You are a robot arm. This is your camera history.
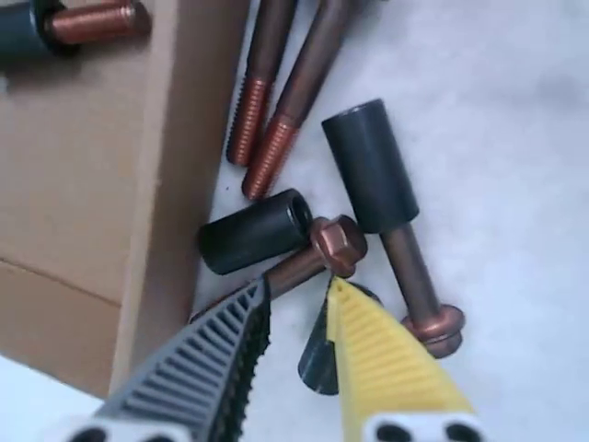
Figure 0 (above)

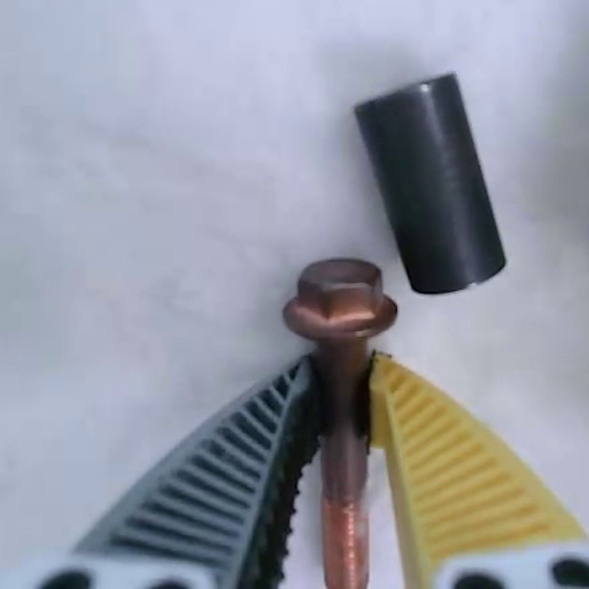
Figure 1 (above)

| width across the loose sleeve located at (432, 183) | 2.0 cm |
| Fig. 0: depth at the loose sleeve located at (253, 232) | 13.6 cm |
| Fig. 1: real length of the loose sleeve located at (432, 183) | 3.9 cm |
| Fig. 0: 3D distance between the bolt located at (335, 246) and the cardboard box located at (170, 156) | 5.5 cm |
